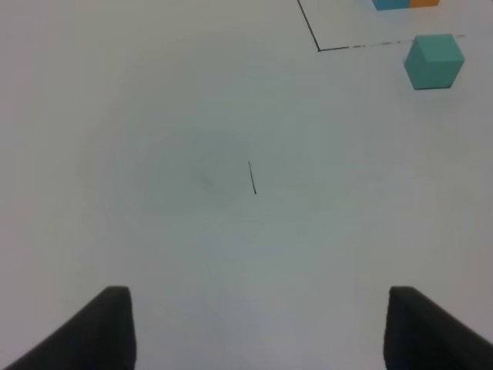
Side to side, the width of the teal-green cube at (435, 59) is about fifty-eight millimetres.
